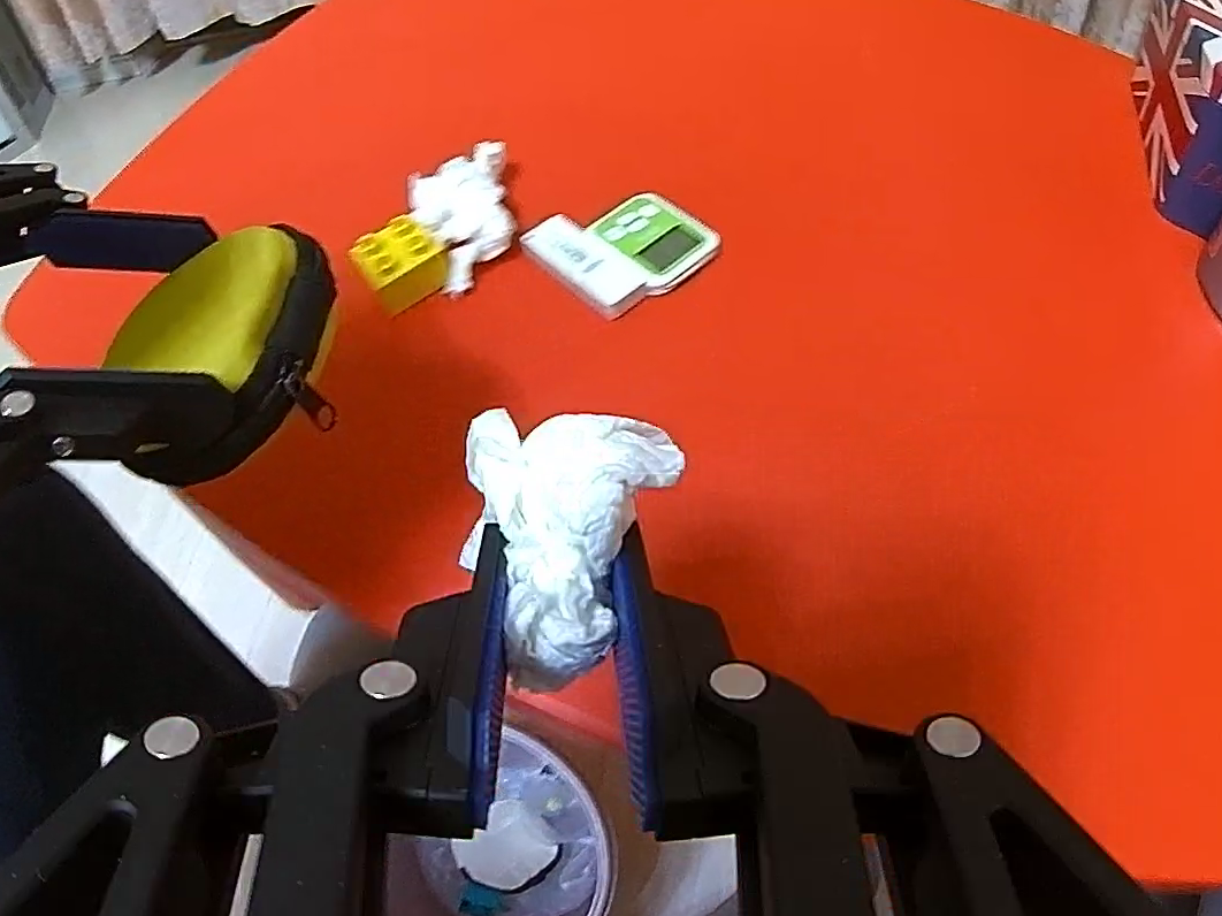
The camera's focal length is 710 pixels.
Input: When rendering a z-buffer whose values increase with distance from the camera, which has the smaller value, the yellow toy block at column 404, row 262 or the white tissue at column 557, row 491?
a) the yellow toy block
b) the white tissue
Output: b
Input: Suppose a calibration error shifted a marker from the yellow toy block at column 404, row 262 to the green timer. In which direction is the shift, left or right?
a) right
b) left
Output: a
Input: Hauling the green timer over to the yellow toy block at column 404, row 262, which side of the green timer is the leading side, left or right?
a) right
b) left
Output: b
Input: With scissors working up from the picture's bottom, which of the green timer or the white tissue do they reach first?
a) the white tissue
b) the green timer
Output: a
Input: Flicking between left and right images of a stereo camera here, which would appear to jump less: the white tissue or the yellow toy block at column 404, row 262?
a) the yellow toy block
b) the white tissue
Output: a
